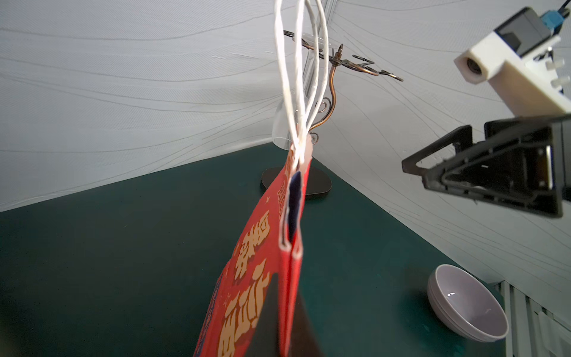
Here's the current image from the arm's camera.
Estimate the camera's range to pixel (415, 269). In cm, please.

45.1 centimetres

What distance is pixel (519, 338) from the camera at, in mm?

382 millimetres

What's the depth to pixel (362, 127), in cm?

63.0 centimetres

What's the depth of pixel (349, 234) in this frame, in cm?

48.5 centimetres

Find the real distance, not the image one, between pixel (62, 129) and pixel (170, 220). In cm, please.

23.7 centimetres

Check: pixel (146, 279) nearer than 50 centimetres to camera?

yep

